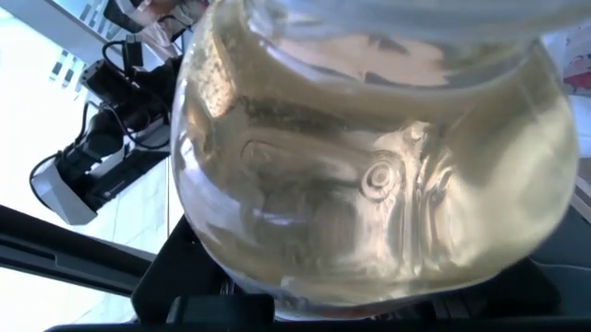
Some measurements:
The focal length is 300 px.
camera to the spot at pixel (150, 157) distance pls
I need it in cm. 64.7 centimeters.
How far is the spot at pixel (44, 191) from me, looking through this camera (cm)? 64.8 centimeters.
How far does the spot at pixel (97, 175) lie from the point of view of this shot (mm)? 656 millimeters.
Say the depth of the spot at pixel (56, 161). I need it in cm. 64.3 centimeters.
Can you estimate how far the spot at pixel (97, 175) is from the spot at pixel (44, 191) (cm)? 11.6 centimeters.
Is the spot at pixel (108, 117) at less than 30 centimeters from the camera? Nope.
